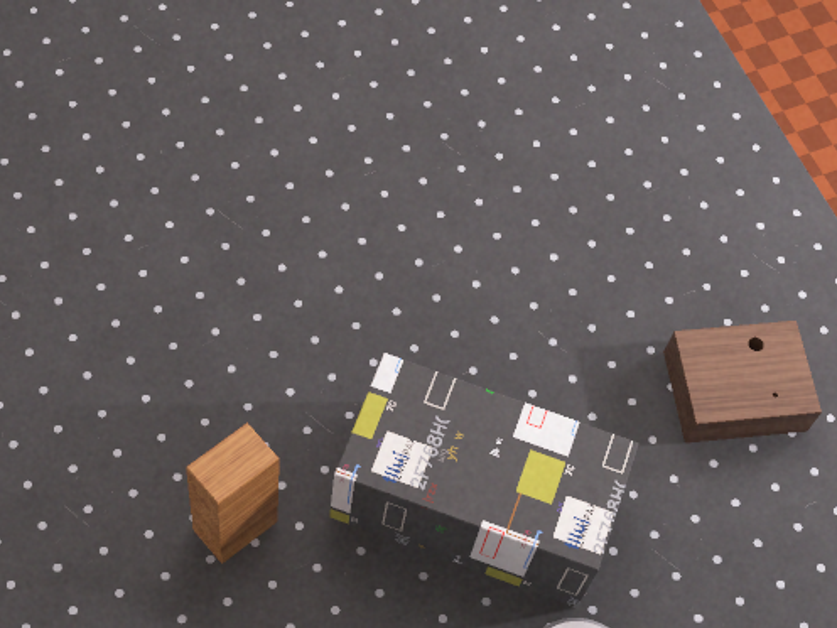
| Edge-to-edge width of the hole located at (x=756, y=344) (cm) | 1.3 |
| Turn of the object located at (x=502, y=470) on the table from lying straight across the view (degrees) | 19 |
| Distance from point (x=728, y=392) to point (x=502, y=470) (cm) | 21.9 |
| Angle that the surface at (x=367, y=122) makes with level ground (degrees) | 0 |
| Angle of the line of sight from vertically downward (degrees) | 29 |
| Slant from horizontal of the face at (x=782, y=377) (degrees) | 0 |
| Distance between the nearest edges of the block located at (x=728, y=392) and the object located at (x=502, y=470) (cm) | 7.2 |
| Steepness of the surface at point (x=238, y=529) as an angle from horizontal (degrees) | 90 |
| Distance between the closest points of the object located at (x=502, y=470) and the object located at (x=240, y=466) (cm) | 4.1 |
